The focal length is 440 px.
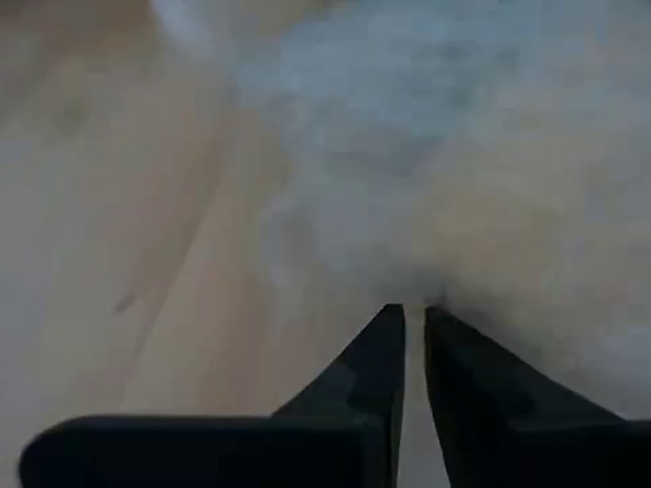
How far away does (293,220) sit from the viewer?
0.637 feet

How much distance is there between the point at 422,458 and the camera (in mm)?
136

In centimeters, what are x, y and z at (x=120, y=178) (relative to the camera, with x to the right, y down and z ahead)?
(-9.6, -3.1, 21.9)

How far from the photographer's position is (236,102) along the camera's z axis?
9.56 inches

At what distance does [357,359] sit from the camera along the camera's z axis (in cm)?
7.5

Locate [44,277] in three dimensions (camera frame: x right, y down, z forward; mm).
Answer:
(-114, 14, 190)

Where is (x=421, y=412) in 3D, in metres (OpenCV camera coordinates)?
(0.032, 0.057, 0.144)

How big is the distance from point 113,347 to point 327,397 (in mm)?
134

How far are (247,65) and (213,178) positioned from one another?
3.38 inches

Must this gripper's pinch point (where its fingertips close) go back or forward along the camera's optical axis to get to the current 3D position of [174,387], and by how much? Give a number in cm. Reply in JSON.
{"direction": "forward", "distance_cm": 5.1}

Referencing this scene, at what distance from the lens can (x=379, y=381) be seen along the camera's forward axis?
0.066m

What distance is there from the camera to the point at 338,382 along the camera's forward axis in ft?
0.219

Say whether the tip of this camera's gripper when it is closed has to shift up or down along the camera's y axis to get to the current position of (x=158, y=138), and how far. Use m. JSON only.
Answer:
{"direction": "up", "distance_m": 0.073}

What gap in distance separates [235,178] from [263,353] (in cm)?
8.9

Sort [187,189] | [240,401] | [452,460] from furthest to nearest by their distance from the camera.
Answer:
1. [187,189]
2. [240,401]
3. [452,460]

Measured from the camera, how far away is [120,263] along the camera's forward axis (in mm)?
190

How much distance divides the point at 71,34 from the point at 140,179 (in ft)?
0.486

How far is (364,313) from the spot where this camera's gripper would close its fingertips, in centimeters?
5.9

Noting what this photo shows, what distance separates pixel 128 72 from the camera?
0.267m

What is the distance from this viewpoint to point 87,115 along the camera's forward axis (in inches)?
9.72

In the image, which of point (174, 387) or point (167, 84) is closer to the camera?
point (174, 387)

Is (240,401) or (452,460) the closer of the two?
(452,460)

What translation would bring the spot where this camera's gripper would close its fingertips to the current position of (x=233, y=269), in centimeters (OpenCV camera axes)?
(-5.8, -1.0, 7.6)

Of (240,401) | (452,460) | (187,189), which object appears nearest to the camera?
(452,460)

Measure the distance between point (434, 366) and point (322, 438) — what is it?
2.30 inches

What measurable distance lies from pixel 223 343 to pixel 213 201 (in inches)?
2.74
